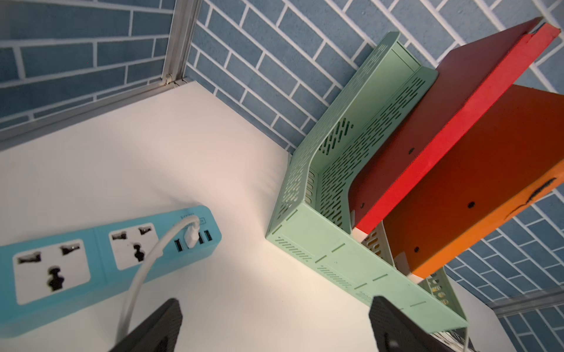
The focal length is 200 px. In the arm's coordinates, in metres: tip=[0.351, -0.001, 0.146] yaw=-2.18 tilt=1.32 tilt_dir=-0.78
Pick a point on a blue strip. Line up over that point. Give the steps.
Blue strip: at (99, 258)
Going straight down, the gripper lands at: (190, 348)
Error right in the picture ≈ -0.093 m
Error up in the picture ≈ 0.042 m
Picture right, in the arm's axes = (cos(yaw), sin(yaw)) = (cos(-2.18), sin(-2.18)) = (-0.572, -0.820)
Picture up, in the arm's axes = (-sin(yaw), cos(yaw)) = (0.820, -0.572)
Move = error right × picture right + error up × picture up = -0.093 × (-0.572, -0.820) + 0.042 × (0.820, -0.572) = (0.088, 0.052) m
Target = tip + move = (0.351, -0.001) + (0.088, 0.052) = (0.439, 0.051) m
Length of the move = √(0.088² + 0.052²) = 0.102 m
Lined up before moving (within 0.02 m)? 0.102 ≥ 0.02, so no
